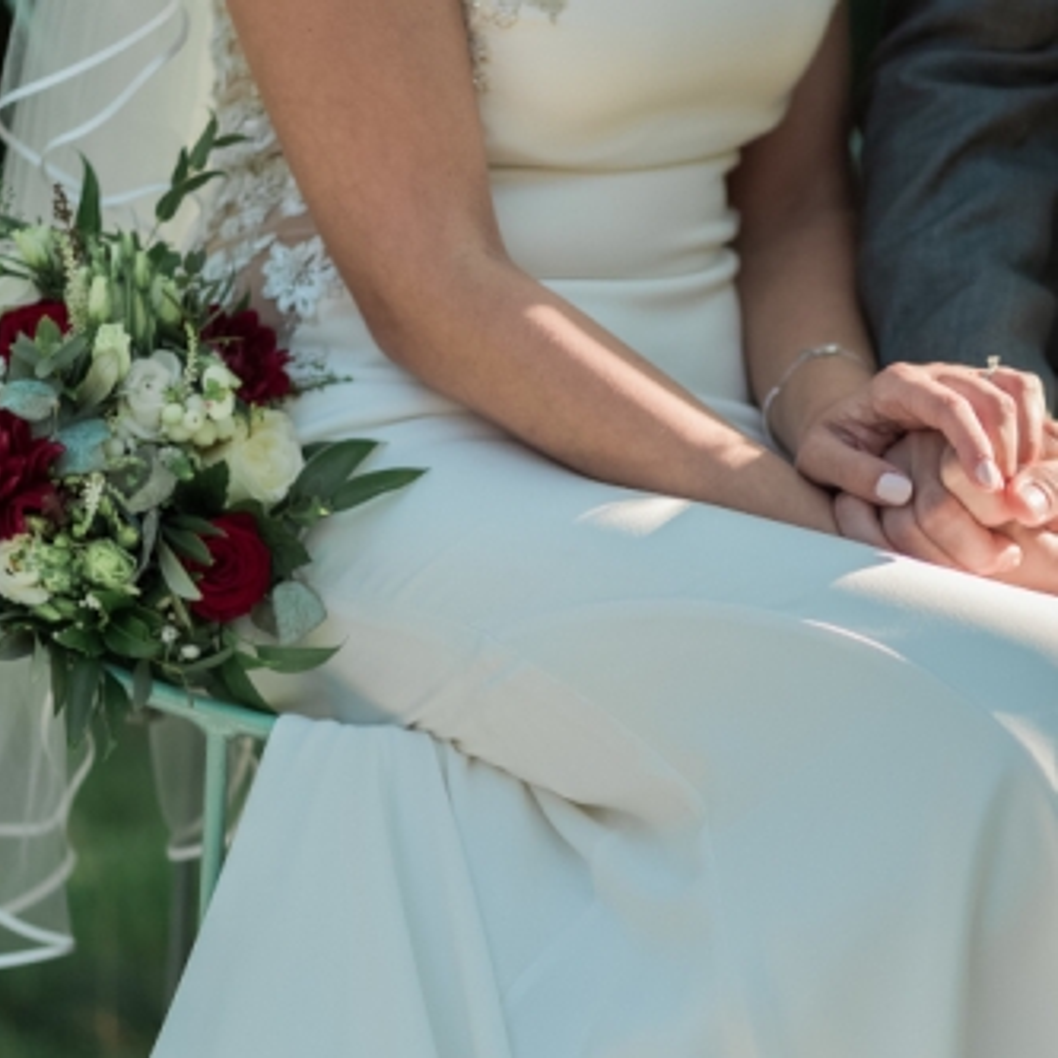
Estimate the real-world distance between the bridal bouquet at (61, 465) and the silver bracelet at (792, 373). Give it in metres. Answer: 0.45 m
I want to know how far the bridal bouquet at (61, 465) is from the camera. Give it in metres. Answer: 1.39 m
